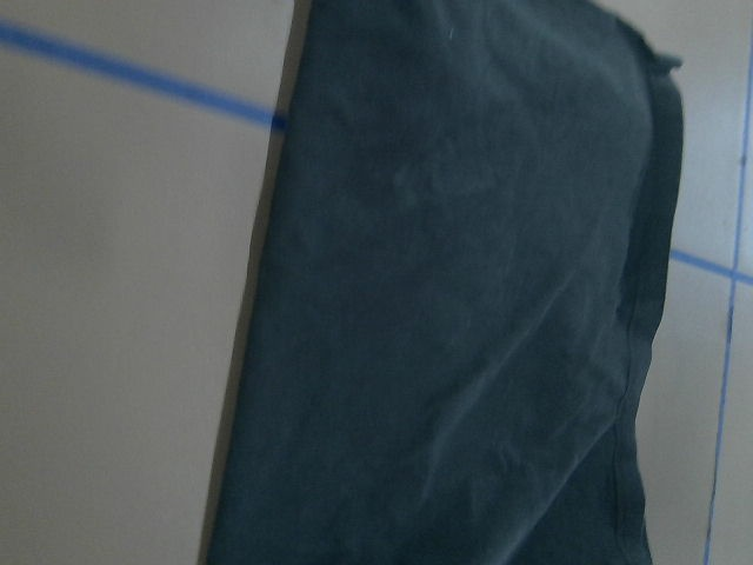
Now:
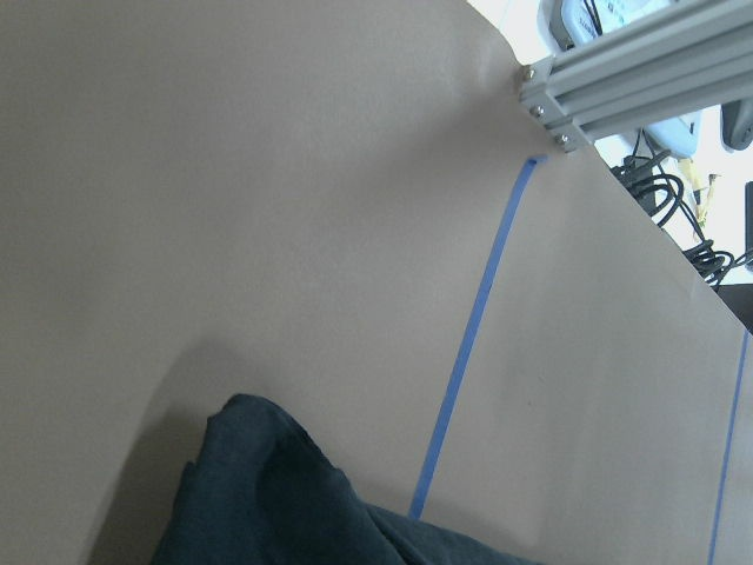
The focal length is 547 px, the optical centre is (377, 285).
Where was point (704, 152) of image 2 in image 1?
out of view
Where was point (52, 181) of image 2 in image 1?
out of view
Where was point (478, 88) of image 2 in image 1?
out of view
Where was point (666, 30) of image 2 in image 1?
out of view
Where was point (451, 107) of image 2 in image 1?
out of view
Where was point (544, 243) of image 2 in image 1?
out of view
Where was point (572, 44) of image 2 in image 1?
out of view
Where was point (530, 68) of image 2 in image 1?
out of view
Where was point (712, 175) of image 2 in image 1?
out of view
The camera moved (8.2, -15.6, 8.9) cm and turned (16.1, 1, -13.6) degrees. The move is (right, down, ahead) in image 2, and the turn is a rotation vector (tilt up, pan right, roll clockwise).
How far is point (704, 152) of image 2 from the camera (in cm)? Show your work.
Match in image 1: out of view, so can't triangulate
Depth ≈ 80.7 cm
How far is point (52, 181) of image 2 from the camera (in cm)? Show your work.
Match in image 1: out of view, so can't triangulate
Depth ≈ 21.8 cm
